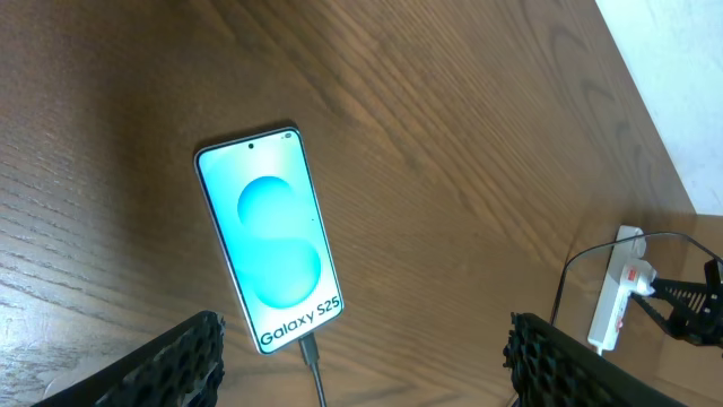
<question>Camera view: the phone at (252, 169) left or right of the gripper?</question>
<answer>Left.</answer>
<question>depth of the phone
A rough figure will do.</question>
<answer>0.23 meters.</answer>
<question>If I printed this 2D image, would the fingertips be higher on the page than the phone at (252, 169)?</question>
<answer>No.</answer>
